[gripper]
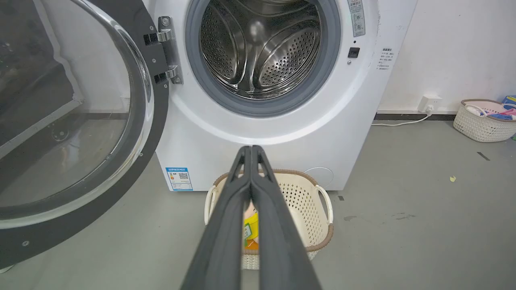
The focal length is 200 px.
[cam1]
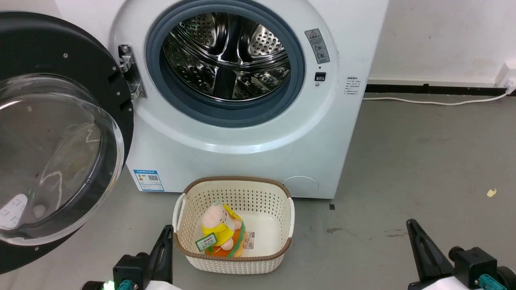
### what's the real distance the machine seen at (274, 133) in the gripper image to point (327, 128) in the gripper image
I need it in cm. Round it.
15 cm

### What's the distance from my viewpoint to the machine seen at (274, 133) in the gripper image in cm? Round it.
56 cm

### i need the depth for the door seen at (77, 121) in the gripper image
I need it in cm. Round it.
31 cm

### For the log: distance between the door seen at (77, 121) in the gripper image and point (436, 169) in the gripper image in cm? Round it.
119 cm

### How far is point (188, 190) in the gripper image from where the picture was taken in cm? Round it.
67 cm

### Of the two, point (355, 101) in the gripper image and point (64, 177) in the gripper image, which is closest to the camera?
point (64, 177) in the gripper image

